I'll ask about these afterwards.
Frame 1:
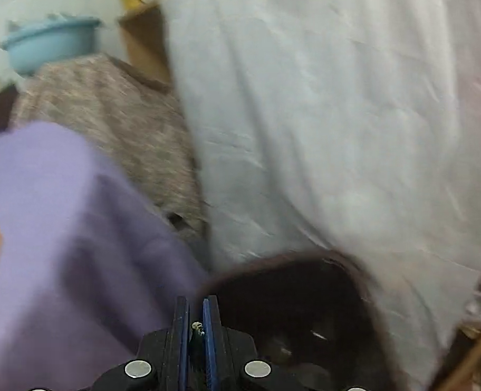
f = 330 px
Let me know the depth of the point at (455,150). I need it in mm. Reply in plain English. The range from the camera to the point at (455,150) is 220 millimeters.
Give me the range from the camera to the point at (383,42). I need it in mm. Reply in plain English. The depth at the point at (383,42) is 256 millimeters.
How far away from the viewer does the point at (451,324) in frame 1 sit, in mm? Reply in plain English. From where the picture was taken, the point at (451,324) in frame 1 is about 270 millimeters away.
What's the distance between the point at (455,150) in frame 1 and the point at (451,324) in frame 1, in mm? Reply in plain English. The real-world distance between the point at (455,150) in frame 1 and the point at (451,324) in frame 1 is approximately 181 millimeters.
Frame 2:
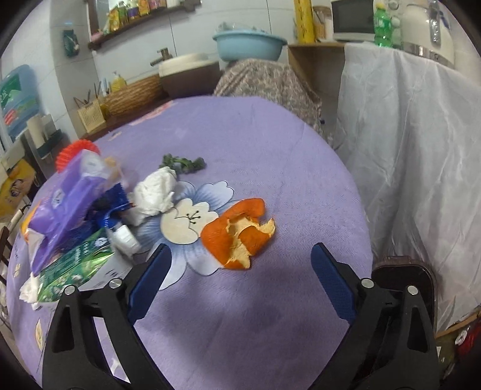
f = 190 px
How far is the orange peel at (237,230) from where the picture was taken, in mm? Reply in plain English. By my estimate, the orange peel at (237,230) is 144 millimeters from the camera.
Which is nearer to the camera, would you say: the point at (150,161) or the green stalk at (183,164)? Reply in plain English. Between the point at (150,161) and the green stalk at (183,164), the one that comes first in depth is the green stalk at (183,164).
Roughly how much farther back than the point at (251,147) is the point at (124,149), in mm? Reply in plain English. The depth of the point at (124,149) exceeds that of the point at (251,147) by 65 millimeters.
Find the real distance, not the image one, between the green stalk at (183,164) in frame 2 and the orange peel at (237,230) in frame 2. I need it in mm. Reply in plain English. In the real scene, the green stalk at (183,164) in frame 2 and the orange peel at (237,230) in frame 2 are separated by 135 millimeters, point to point.
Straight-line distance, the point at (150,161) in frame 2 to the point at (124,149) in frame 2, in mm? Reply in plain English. The distance of the point at (150,161) in frame 2 from the point at (124,149) in frame 2 is about 114 millimeters.
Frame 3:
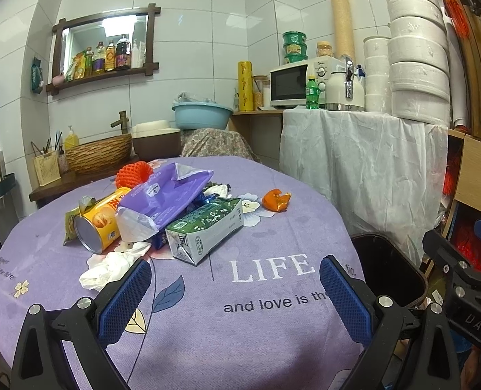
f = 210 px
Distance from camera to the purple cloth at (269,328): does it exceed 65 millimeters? yes
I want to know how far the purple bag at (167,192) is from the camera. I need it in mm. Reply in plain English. Along the camera's viewing axis, the purple bag at (167,192) is 327 millimeters out.
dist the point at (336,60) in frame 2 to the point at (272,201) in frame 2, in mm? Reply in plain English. Measured point to point, the point at (336,60) in frame 2 and the point at (272,201) in frame 2 are 1006 millimeters apart.
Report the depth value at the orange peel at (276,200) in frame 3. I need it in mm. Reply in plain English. The distance from the camera to the orange peel at (276,200) in frame 3 is 382 millimeters.
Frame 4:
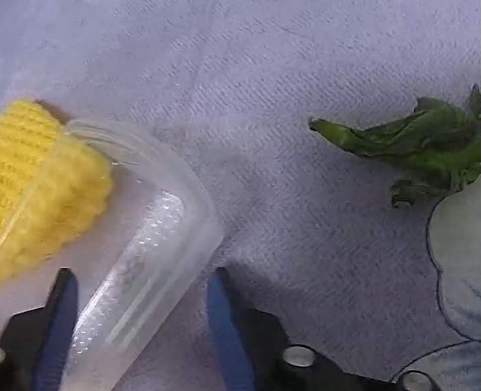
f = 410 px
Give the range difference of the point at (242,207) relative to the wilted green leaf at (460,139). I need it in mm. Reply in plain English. Subtracting the depth of the wilted green leaf at (460,139) from that of the point at (242,207) gives 26 millimeters.
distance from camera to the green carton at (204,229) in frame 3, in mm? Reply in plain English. By my estimate, the green carton at (204,229) in frame 3 is 246 millimeters from the camera.
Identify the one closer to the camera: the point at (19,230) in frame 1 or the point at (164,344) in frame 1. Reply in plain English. For the point at (19,230) in frame 1 versus the point at (164,344) in frame 1, closer to the camera is the point at (164,344) in frame 1.
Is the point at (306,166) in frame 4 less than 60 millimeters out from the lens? no
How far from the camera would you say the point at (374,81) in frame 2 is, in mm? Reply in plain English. Measured from the camera, the point at (374,81) in frame 2 is 336 millimeters away.
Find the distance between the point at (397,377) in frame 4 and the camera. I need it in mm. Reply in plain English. The depth of the point at (397,377) in frame 4 is 101 millimeters.
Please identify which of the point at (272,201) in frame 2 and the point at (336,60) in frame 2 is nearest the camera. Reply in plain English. Between the point at (272,201) in frame 2 and the point at (336,60) in frame 2, the one that comes first in depth is the point at (272,201) in frame 2.
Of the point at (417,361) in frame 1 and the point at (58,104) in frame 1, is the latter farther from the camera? yes
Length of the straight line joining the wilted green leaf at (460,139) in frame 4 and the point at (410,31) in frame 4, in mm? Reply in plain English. The direct distance between the wilted green leaf at (460,139) in frame 4 and the point at (410,31) in frame 4 works out to 45 millimeters.
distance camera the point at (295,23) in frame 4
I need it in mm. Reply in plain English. The point at (295,23) in frame 4 appears at a camera distance of 147 millimeters.
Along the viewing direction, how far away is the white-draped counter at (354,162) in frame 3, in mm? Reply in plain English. The depth at the white-draped counter at (354,162) in frame 3 is 632 millimeters.
